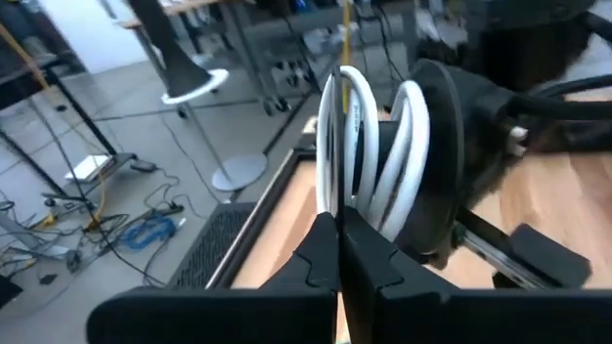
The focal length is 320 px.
For the log: distance between the surface at (240, 105) and the surface at (261, 144) in m? Answer in a sentence.

That's roughly 0.92 metres.

Which one is closer to the lens, the surface at (481, 40) or the surface at (240, 105), in this image? Answer in a sentence.

That would be the surface at (481, 40).

What depth would a depth sensor at the camera report for the surface at (508, 19) in m? Tell me briefly.

Close to 0.17 metres.

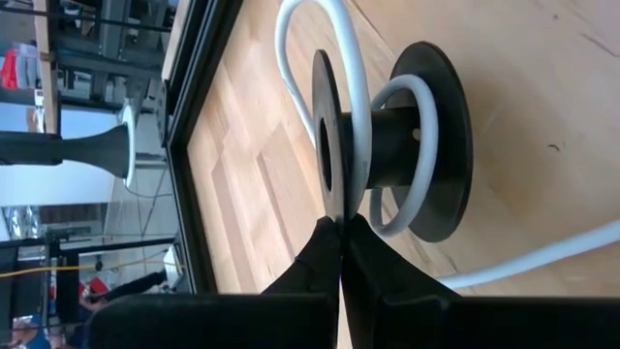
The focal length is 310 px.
For the log: distance between the surface at (492, 179) and the surface at (79, 61) in m? Answer in a sentence.

That's roughly 2.38 metres.

Which one is closer to the lens, the surface at (52, 211) or the black spool at (407, 136), in this image? Answer in a sentence.

That would be the black spool at (407, 136).

What depth would a depth sensor at the camera report for the surface at (99, 162) in m? Tell me briefly.

Close to 1.41 metres.

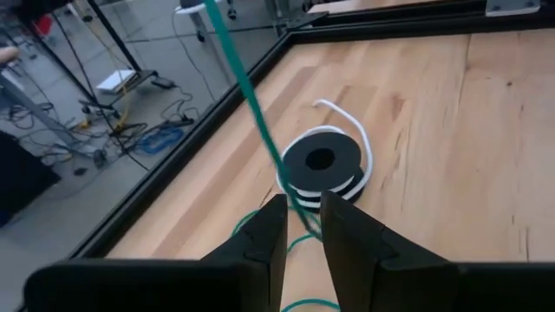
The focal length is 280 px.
For the log: distance between the black spool at (321, 160) and the surface at (310, 206) in m? Answer in a sentence.

That's roughly 0.04 metres.

Which one is closer to the lens, the black spool at (321, 160) or the surface at (177, 79), in this image? Answer in a sentence.

That would be the black spool at (321, 160).

What depth would a depth sensor at the camera report for the surface at (165, 234) in m? Tell me briefly.

Close to 0.28 metres.

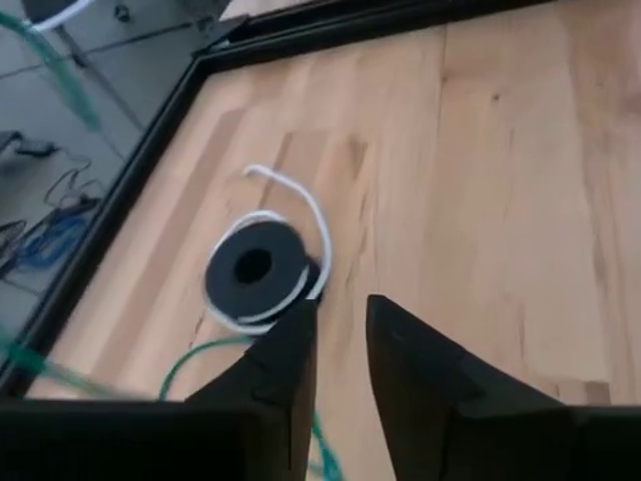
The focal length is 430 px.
For the log: distance between the black spool at (255, 267) and the surface at (118, 144) in m? Answer in a sentence.

That's roughly 2.08 metres.

Which one is closer to the lens, the black spool at (255, 267) or the surface at (190, 230), in this image? Answer in a sentence.

That would be the black spool at (255, 267).

What depth would a depth sensor at the camera report for the surface at (118, 144) in m? Tell me briefly.

Close to 2.06 metres.

